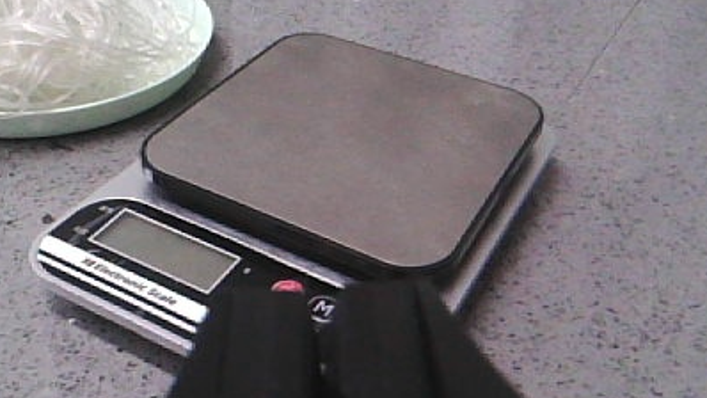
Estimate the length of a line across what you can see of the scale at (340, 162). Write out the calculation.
Real size: about 22.0 cm
Edges: (55, 223), (552, 144)
Size in pixels = sqrt((552 - 55)^2 + (223 - 144)^2) = 503 px
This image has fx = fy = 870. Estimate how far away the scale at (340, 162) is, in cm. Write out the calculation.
Distance from the camera = focal length * real size / size in pixels = 870 * 22.0 / 503 = 38.1 cm
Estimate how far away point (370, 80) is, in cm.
41.3
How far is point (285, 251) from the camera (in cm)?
32.9
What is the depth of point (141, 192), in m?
0.357
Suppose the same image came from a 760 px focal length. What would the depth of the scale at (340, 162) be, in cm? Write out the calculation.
Distance from the camera = focal length * real size / size in pixels = 760 * 22.0 / 503 = 33.2 cm
